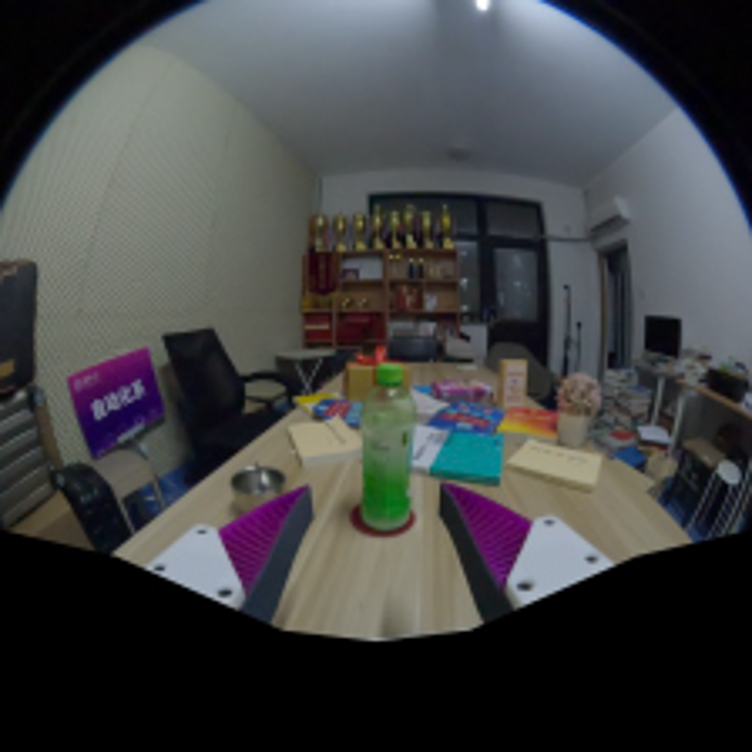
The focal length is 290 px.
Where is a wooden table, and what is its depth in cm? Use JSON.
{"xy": [354, 579], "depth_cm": 25.3}
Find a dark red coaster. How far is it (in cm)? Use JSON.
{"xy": [384, 532], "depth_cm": 33.5}
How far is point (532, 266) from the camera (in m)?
3.121
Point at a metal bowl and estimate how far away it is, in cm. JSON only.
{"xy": [260, 485], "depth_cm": 34.6}
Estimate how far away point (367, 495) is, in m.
0.329
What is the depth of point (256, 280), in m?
2.246
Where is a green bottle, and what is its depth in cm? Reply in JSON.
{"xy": [387, 454], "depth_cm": 30.8}
